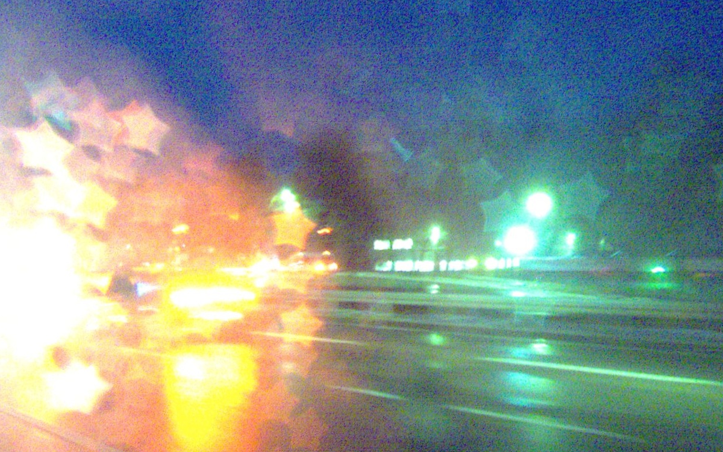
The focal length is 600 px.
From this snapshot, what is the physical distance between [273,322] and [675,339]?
9.61 meters

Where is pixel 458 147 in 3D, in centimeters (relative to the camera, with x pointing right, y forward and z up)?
(848, 5429, 673)

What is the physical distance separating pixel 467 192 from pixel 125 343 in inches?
1885

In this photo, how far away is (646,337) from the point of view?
1183 centimetres

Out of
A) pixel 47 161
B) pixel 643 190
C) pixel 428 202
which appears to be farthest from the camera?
pixel 428 202

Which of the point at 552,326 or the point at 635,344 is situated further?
the point at 552,326

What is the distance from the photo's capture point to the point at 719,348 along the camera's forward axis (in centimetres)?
1096

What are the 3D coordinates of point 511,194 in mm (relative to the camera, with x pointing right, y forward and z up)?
(13709, 56543, 2741)

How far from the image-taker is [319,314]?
57.6 feet

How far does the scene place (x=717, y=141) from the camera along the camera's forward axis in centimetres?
3599

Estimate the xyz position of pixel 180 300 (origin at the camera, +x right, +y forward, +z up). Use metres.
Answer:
(-3.60, 11.67, -1.44)

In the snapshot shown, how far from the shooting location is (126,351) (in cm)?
1072

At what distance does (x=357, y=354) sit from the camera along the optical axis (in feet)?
33.4

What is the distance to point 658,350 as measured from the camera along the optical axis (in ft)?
37.3

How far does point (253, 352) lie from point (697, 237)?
38.4 m

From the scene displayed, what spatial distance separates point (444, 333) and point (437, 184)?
148 ft

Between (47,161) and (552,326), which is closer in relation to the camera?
(552,326)

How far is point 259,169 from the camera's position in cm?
4325

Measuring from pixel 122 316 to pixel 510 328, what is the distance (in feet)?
27.9

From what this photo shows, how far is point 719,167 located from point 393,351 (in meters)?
32.7

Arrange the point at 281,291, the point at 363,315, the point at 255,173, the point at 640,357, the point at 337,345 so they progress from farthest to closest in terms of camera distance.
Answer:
the point at 255,173, the point at 281,291, the point at 363,315, the point at 337,345, the point at 640,357

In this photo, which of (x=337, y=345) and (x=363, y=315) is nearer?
(x=337, y=345)

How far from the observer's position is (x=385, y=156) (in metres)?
35.2
